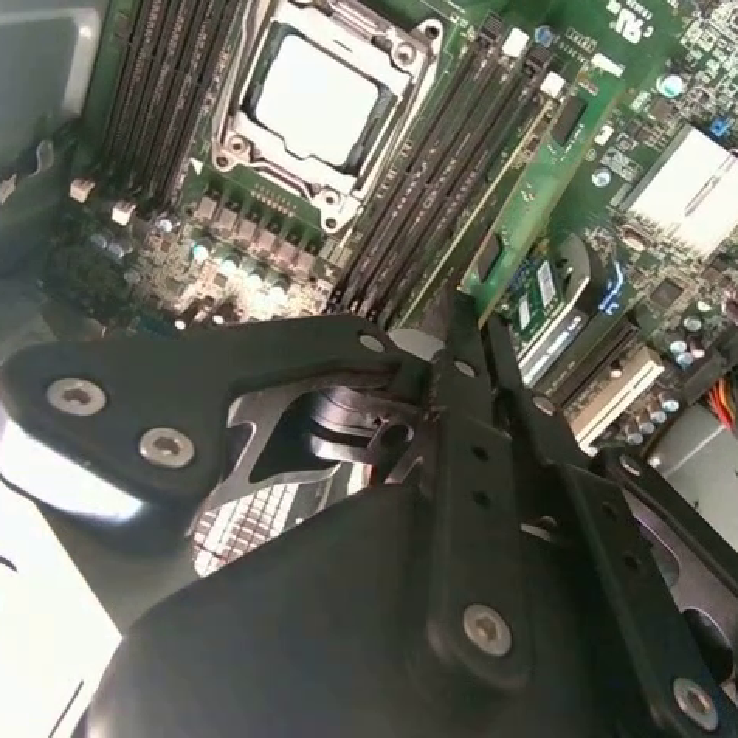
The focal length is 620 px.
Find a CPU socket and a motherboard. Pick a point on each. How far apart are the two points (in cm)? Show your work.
CPU socket: at (327, 87), depth: about 25.2 cm
Motherboard: at (617, 168), depth: about 26.6 cm
Gap across the image: about 12.7 cm
Depth gap = 26.6 - 25.2 = 1.4 cm
Total distance = sqrt(gap across the image^2 + depth gap^2) = sqrt(12.7^2 + 1.4^2) = 12.8 cm
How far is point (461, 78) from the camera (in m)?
0.25
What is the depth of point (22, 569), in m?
0.07
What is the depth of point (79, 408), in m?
0.07
